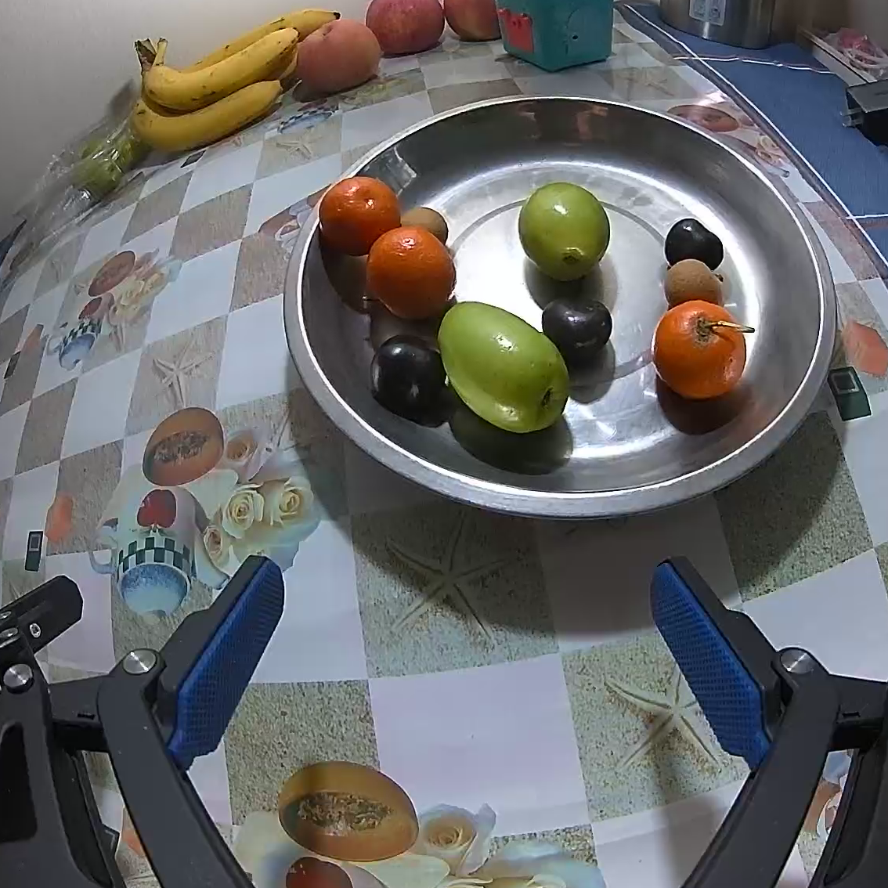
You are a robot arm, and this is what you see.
Q1. Is the green fruit at (507,369) under 7 cm across?
A) No
B) Yes
A1. B

Q2. If the robot picked up the steel bowl at (629,446) and set it down at the teal box at (559,23), would the object move farther from the camera or closer to the camera?
A) farther
B) closer
A2. A

Q3. camera-relative depth of the teal box at (559,23) versus the green fruit at (507,369): closer or farther?
A) closer
B) farther
A3. B

Q4. To get to the teal box at (559,23), what vertical direction in the photo does the green fruit at (507,369) need to move in?
A) up
B) down
A4. A

Q5. Looking from the teal box at (559,23) in the image, is the steel bowl at (629,446) up or down?
A) down
B) up
A5. A

